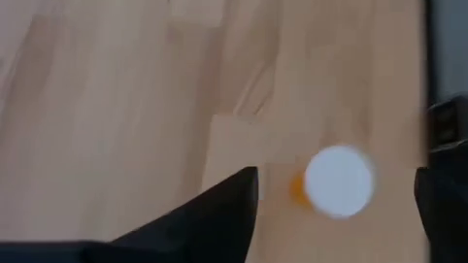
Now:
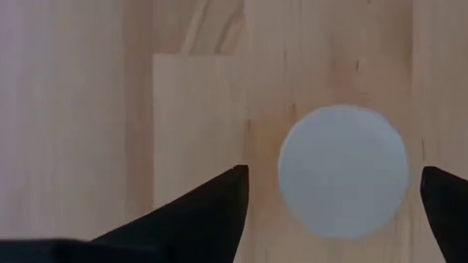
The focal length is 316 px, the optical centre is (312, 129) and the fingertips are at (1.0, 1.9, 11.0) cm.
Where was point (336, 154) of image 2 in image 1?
[337, 176]
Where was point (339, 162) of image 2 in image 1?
[339, 180]
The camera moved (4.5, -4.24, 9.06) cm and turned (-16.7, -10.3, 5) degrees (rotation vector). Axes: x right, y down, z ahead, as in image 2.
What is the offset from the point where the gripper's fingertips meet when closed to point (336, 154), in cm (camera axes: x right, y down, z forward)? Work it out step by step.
Match in image 1: (337, 176)
Lens distortion: small
Without the rotation = (337, 176) rotated by (16.7, 10.3, -5) degrees = (396, 78)
Shift in y = 78 − 154 = -76 px
Pixels from centre = 78 − 129 = -51 px
Depth = (focal length × move down − pixels from centre × move ahead) ÷ shift = (316 × (-4.24) − (-51) × 9.06) ÷ (-76) = (-1339.84 − (-462.06)) ÷ (-76) = -877.78 ÷ (-76) = 11.5 cm
Right of the camera = (x − centre x) × depth ÷ focal length = (336 − 312) × 11.5 ÷ 316 = 0.9 cm
Down from the camera = (y − centre y) × depth ÷ focal length = (154 − 129) × 11.5 ÷ 316 = 0.9 cm
Offset = (right, down, depth) − fingertips = (0.9, 0.9, 11.5) − (1.0, 1.9, 11.0) = (-0.1, -1.0, 0.5) cm
Between the fingers? maybe
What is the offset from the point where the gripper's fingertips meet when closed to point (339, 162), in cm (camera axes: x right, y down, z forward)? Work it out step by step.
Match in image 1: (339, 180)
Lens distortion: small
Without the rotation = (339, 180) rotated by (16.7, 10.3, -5) degrees = (398, 82)
Shift in y = 82 − 162 = -80 px
Pixels from centre = 82 − 129 = -47 px
Depth = (focal length × move down − pixels from centre × move ahead) ÷ shift = (316 × (-4.24) − (-47) × 9.06) ÷ (-80) = (-1339.84 − (-425.82)) ÷ (-80) = -914.02 ÷ (-80) = 11.4 cm
Right of the camera = (x − centre x) × depth ÷ focal length = (339 − 312) × 11.4 ÷ 316 = 1.0 cm
Down from the camera = (y − centre y) × depth ÷ focal length = (162 − 129) × 11.4 ÷ 316 = 1.2 cm
Offset = (right, down, depth) − fingertips = (1.0, 1.2, 11.4) − (1.0, 1.9, 11.0) = (0.0, -0.7, 0.4) cm
Between the fingers? maybe
